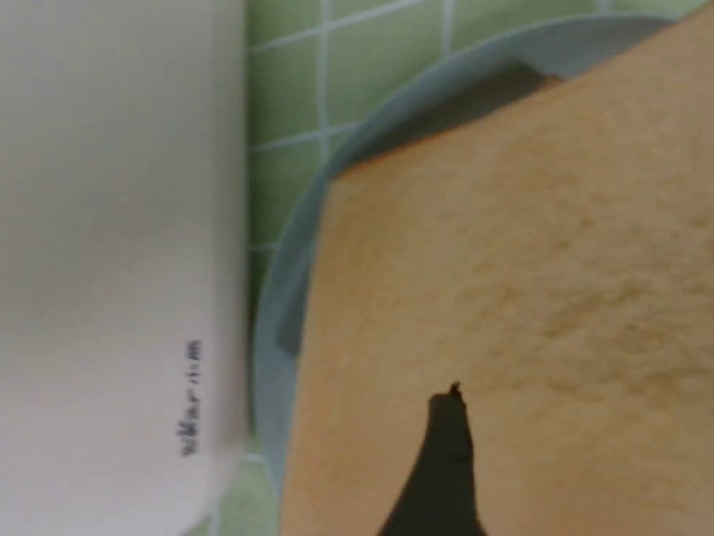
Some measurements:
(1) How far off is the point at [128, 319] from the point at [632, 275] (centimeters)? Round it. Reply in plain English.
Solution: Around 13cm, point to point.
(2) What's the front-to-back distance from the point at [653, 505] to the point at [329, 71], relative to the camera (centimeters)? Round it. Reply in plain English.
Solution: That's about 13cm.
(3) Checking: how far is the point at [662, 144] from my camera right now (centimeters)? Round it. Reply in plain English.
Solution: About 15cm.
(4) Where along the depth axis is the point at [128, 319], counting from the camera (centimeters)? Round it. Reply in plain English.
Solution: The depth is 18cm.
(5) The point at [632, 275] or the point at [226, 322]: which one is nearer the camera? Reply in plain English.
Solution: The point at [632, 275], it seems.
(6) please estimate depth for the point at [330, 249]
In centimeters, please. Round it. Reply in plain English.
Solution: I'd estimate 23cm.
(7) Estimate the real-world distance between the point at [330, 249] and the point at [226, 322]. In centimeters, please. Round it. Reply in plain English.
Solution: Just about 4cm.
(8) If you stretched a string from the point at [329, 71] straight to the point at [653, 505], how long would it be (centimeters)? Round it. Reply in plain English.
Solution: Best guess: 19cm.
